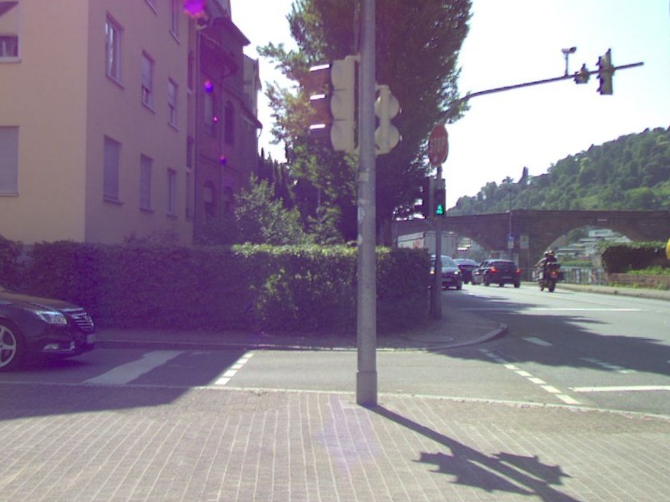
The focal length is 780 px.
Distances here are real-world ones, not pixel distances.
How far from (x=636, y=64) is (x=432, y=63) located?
4235 millimetres

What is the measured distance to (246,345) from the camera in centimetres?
1295

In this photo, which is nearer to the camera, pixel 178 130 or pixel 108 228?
pixel 108 228

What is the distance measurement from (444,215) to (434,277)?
49.3 inches

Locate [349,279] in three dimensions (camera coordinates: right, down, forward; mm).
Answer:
(241, 510, 14470)

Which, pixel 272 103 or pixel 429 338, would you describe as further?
pixel 272 103

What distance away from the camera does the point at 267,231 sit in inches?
812

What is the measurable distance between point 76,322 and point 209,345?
10.8ft

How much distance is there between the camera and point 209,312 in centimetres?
1426

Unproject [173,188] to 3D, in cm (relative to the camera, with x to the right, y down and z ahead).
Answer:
(-527, -199, 2488)

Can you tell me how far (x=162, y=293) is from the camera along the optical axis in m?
14.1

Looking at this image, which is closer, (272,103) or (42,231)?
(42,231)

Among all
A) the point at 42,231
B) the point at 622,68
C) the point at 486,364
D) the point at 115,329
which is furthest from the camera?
the point at 622,68

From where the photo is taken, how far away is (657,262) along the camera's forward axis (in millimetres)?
42401

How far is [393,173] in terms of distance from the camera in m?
18.9

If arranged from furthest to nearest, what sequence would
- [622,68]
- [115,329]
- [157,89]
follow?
[157,89]
[622,68]
[115,329]

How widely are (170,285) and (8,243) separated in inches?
163

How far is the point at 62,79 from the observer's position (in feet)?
51.5

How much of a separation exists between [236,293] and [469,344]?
4.19 m

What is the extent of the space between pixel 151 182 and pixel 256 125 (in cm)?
1532

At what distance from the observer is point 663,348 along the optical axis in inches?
528

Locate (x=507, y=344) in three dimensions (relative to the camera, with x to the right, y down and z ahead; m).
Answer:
(2.98, 1.60, 14.32)

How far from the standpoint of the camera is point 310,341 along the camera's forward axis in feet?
45.4
